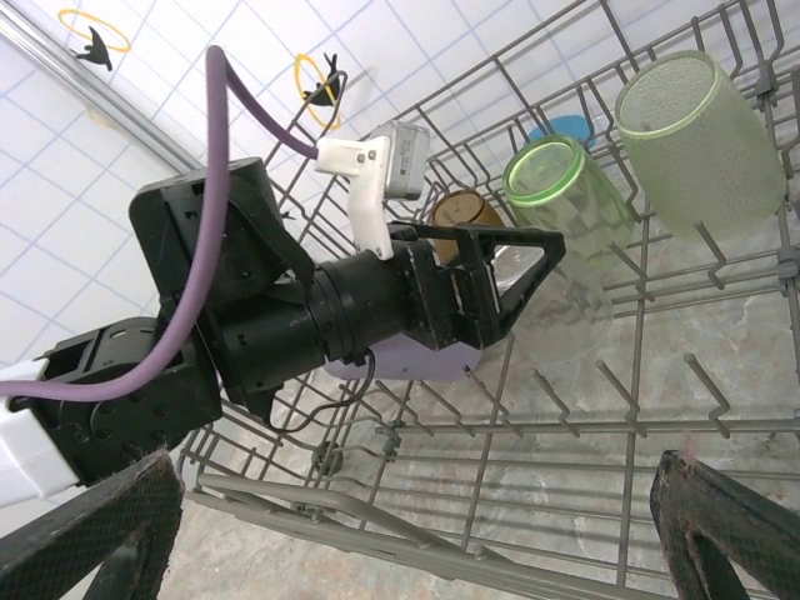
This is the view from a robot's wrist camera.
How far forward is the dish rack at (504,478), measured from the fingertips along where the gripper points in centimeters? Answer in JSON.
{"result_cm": 21}
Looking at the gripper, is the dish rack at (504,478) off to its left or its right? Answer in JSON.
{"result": "right"}
